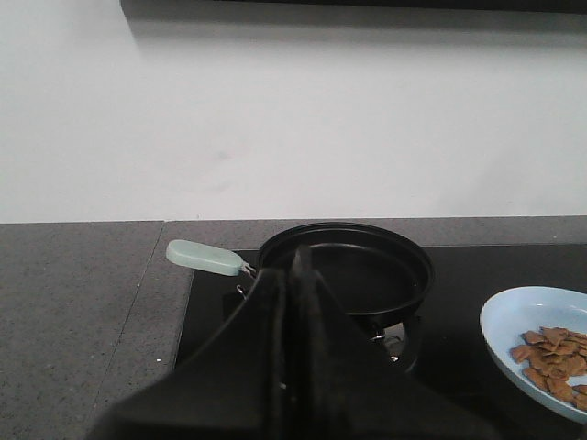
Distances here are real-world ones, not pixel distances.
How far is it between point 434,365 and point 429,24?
0.430 metres

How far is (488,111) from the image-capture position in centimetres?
66.2

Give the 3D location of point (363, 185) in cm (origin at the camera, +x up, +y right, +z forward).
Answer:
(2.2, 10.8, 69.8)

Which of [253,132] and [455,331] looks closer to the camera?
[455,331]

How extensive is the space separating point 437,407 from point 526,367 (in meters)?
0.419

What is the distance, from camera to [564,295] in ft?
1.613

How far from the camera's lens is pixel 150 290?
1.731 feet

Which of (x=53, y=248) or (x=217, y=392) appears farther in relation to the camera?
(x=53, y=248)

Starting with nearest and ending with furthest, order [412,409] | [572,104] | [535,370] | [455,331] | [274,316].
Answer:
[412,409] → [274,316] → [535,370] → [455,331] → [572,104]

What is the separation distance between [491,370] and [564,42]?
0.473m

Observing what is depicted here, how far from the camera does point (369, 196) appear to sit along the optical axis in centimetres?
70.7

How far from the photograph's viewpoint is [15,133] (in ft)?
2.024

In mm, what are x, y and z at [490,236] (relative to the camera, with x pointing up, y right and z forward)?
(-55, 294, 678)

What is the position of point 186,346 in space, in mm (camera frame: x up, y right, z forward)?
(-143, -105, 440)

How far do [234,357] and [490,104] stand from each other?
2.212ft

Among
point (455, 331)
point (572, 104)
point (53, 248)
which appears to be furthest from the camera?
point (572, 104)

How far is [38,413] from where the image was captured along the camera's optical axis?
1.202 feet

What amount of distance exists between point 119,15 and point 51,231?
1.039 feet

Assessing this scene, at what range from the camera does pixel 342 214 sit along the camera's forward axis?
0.717m

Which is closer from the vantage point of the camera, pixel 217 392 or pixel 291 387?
pixel 217 392

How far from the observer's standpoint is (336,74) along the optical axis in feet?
2.035

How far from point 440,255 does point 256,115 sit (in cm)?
32.0

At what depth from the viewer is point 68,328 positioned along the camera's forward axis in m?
0.463
